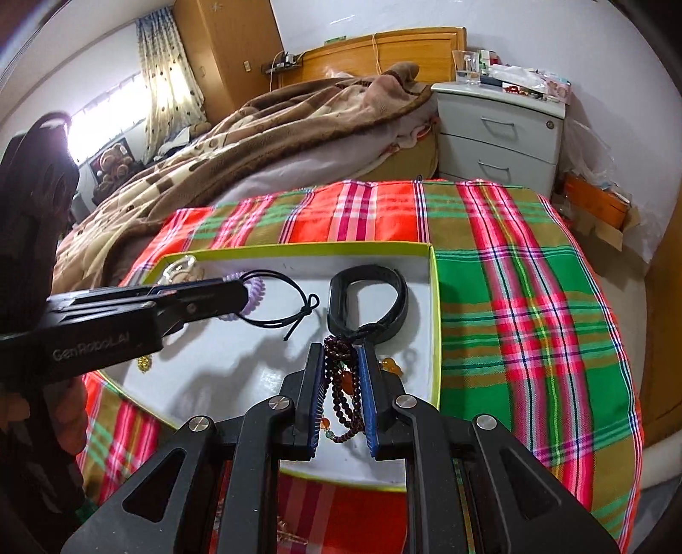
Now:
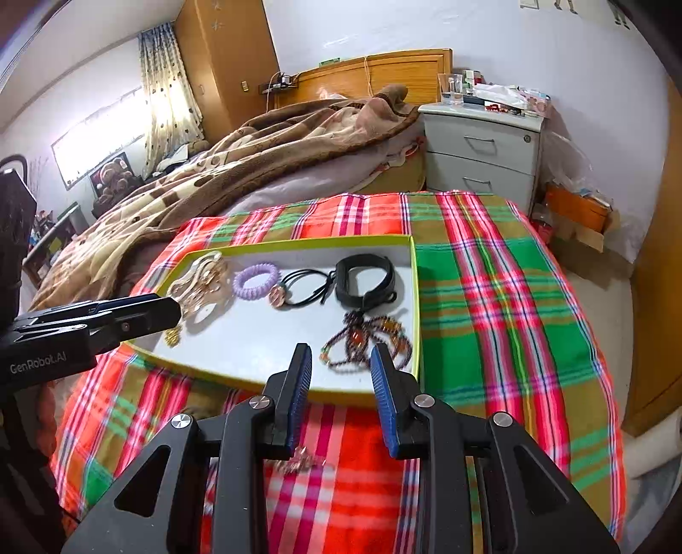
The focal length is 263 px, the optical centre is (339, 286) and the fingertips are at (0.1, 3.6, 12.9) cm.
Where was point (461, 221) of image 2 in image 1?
[489, 221]
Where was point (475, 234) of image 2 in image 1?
[507, 239]
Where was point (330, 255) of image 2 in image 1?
[325, 265]
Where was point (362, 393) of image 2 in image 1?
[355, 480]
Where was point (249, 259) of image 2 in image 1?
[230, 266]
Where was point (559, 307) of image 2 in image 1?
[603, 345]
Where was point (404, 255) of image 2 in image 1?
[420, 268]
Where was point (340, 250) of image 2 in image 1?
[338, 259]
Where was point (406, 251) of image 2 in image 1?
[423, 262]
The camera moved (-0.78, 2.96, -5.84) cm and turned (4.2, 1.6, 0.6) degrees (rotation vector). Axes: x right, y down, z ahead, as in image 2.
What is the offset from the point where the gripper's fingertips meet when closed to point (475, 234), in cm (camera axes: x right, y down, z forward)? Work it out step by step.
In image 1: (507, 239)
Lens distortion: large, but it mostly cancels out here
Corrected for the turn = (507, 239) rotated by (-4.2, -1.6, -0.6) degrees = (495, 258)
Disparity in y = 258 − 234 = 24 px
Pixels from centre = 258 − 286 = -28 px
Depth = (focal length × move down − pixels from centre × move ahead) / disparity = (263 × 2.96 − (-28) × (-5.84)) / 24 = (778.48 − 163.52) / 24 = 614.96 / 24 = 25.6 cm
Right of the camera ≈ 14.8 cm
Down from the camera ≈ -5.6 cm
From the fingertips = (right, down, depth) − fingertips = (14.8, -5.6, 25.6) − (0.1, 3.6, 12.9) = (14.7, -9.2, 12.7) cm
Between the fingers? no
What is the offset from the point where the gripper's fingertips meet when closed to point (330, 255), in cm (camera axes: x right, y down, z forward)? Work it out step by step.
In image 1: (325, 265)
Lens distortion: small
Corrected for the turn = (325, 265) rotated by (-4.2, -1.6, -0.6) degrees = (318, 284)
Disparity in y = 284 − 255 = 29 px
Pixels from centre = 284 − 286 = -2 px
Depth = (focal length × move down − pixels from centre × move ahead) / disparity = (263 × 2.96 − (-2) × (-5.84)) / 29 = (778.48 − 11.68) / 29 = 766.8 / 29 = 26.4 cm
Right of the camera = (x − centre x) × depth / focal length = (330 − 339) × 26.4 / 263 = -0.9 cm
Down from the camera = (y − centre y) × depth / focal length = (255 − 286) × 26.4 / 263 = -3.1 cm
From the fingertips = (right, down, depth) − fingertips = (-0.9, -3.1, 26.4) − (0.1, 3.6, 12.9) = (-1.0, -6.7, 13.5) cm
Between the fingers? no
